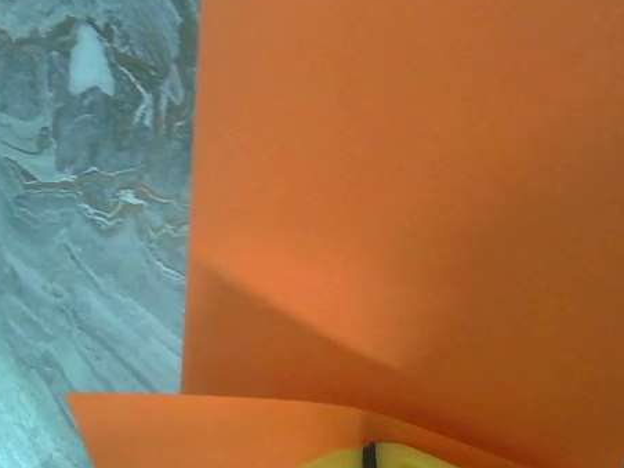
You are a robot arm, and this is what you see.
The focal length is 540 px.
For the point at (209, 354) and the point at (541, 98), whose distance to the camera is larger?
The point at (209, 354).
How far is the point at (418, 369) from me, looking through this camera, in centimeters?
8.8 centimetres.
What is the depth value of the point at (372, 207), in centimeters?
9.0 centimetres.
Based on this photo, what's the distance between the point at (124, 211) and the point at (260, 115), in centimeters?
5.9 centimetres.
Tell me the distance from the viewpoint to the point at (260, 115). Give it in centimeters.
10.5 centimetres.
